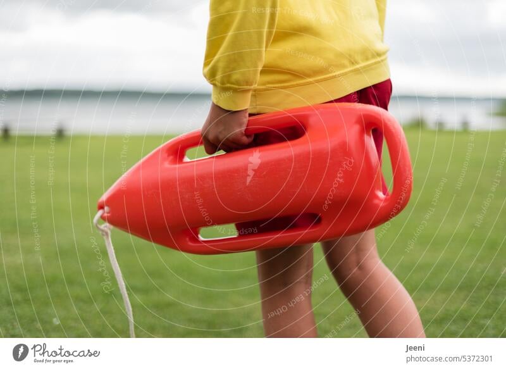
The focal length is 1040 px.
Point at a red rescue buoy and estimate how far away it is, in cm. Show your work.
Pixel: (267, 181)
Opposite edges: (98, 207), (409, 159)
Apparent size = sqrt((409 - 98)^2 + (207 - 159)^2) = 315 px
Actual size: about 67.0 cm
Depth = focal length * actual size / apparent size = 1040 * 67.0 / 315 = 221.2 cm
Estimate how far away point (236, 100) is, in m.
2.12
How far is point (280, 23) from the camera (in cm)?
214.1
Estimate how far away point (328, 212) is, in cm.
221.7
